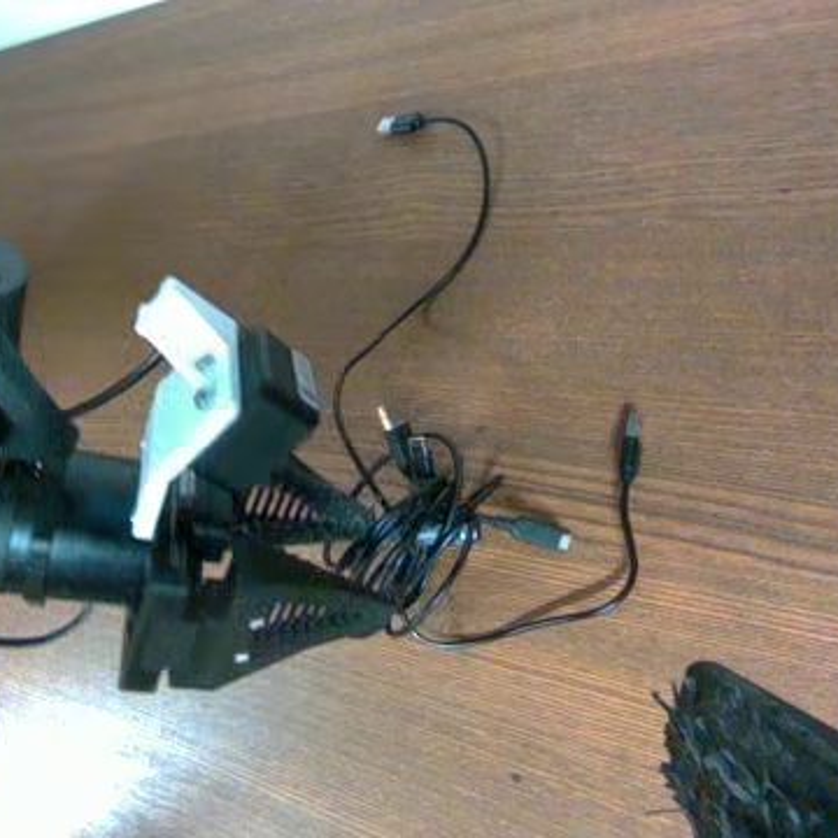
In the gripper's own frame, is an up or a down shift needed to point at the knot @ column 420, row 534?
Down

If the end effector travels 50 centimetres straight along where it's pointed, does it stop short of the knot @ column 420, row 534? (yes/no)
No

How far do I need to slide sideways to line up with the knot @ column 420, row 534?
40 millimetres to the right

